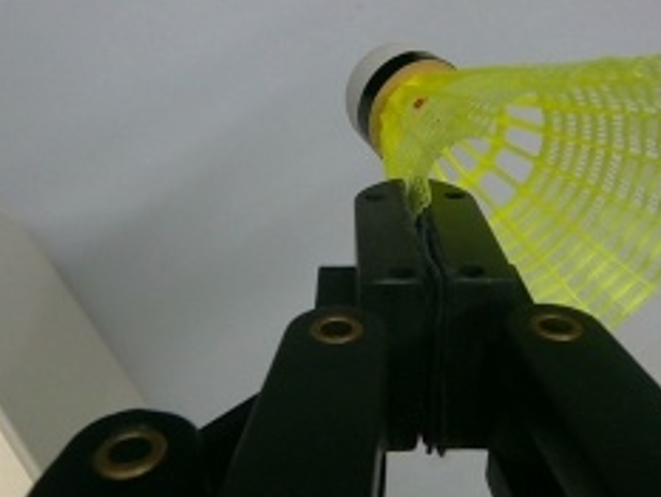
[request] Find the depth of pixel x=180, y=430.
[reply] About 6.6 centimetres.
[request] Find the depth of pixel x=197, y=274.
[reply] About 26.3 centimetres.
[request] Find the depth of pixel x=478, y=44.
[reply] About 29.6 centimetres.
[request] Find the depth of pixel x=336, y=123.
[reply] About 28.3 centimetres.
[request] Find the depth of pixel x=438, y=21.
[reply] About 29.8 centimetres.
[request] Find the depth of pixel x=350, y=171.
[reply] About 27.8 centimetres.
